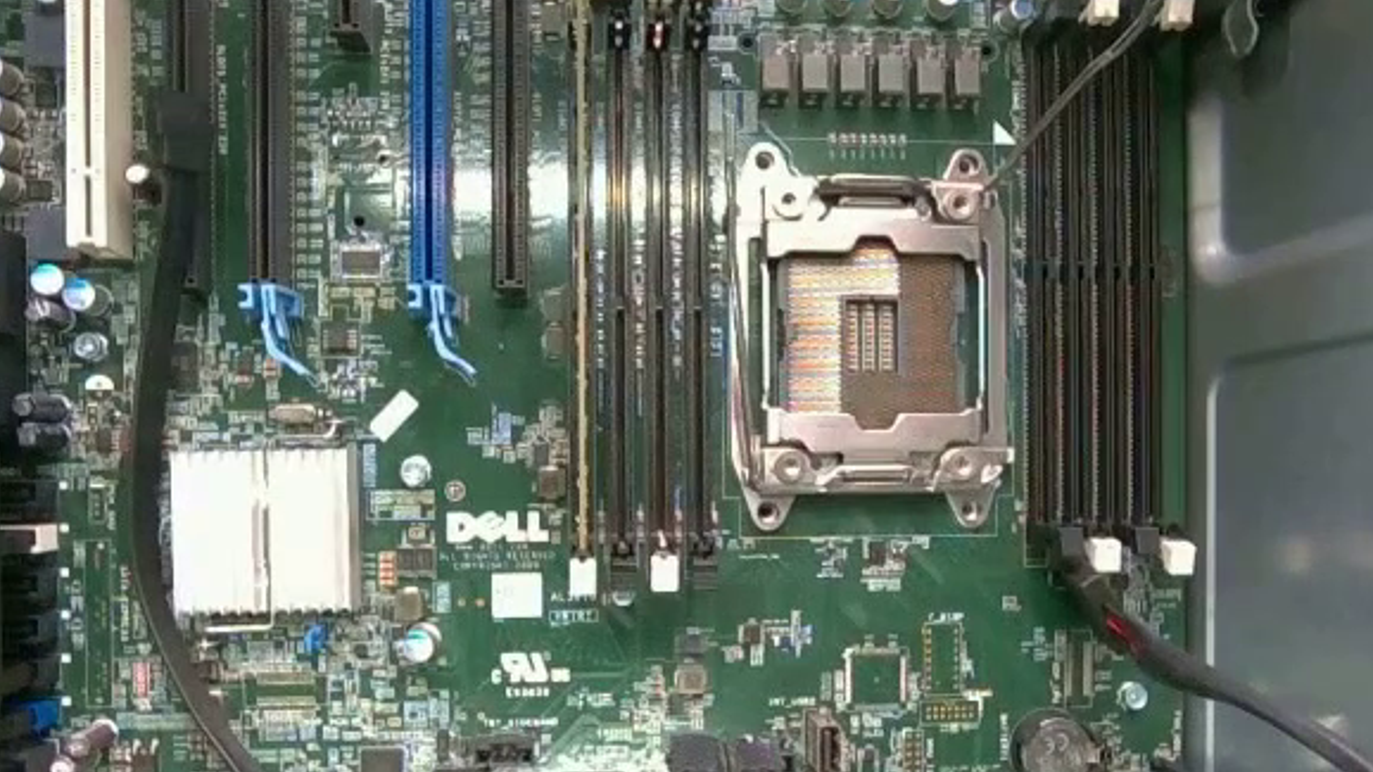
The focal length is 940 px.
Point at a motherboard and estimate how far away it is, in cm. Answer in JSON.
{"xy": [647, 390], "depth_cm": 24.8}
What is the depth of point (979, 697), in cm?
25.8
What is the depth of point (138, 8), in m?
0.240
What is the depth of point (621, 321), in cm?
24.8
